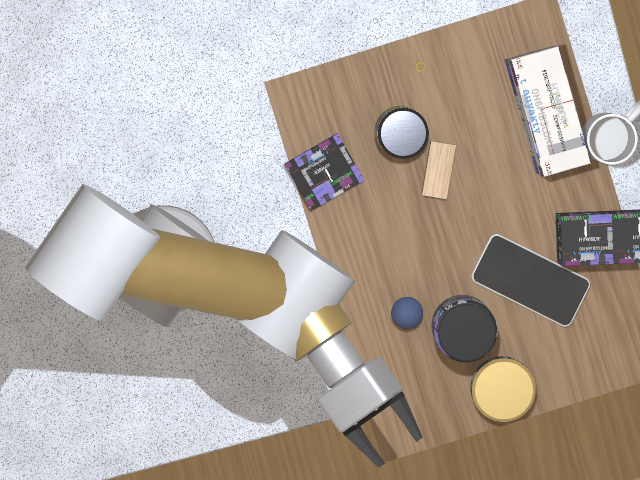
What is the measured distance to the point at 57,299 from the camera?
3.70 m

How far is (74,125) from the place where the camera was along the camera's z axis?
3684 mm

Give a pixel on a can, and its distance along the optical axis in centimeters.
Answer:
[401,132], 356.6 centimeters

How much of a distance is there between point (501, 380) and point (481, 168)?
0.930 ft

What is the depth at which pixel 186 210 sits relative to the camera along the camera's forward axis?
3.69m

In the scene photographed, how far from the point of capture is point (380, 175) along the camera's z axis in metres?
3.69

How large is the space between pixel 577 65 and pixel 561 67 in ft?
0.37

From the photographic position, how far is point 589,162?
358.9 cm

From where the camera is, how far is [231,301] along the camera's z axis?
3291 millimetres

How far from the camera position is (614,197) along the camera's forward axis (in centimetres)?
369.9

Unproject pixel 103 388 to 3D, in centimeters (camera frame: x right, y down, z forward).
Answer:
(-29.0, 19.9, 370.8)

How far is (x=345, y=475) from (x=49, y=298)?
81.1 centimetres

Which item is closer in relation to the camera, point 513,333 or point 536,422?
point 513,333

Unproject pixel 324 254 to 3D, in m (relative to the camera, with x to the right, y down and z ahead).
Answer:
(0.006, 0.019, 3.698)

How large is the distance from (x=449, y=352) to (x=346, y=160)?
29.0cm

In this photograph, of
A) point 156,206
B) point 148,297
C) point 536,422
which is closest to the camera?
point 148,297

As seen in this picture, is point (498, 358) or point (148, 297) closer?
point (148, 297)

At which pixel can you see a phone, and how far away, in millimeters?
[530, 280], 3696 millimeters

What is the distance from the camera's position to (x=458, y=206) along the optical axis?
12.127 feet
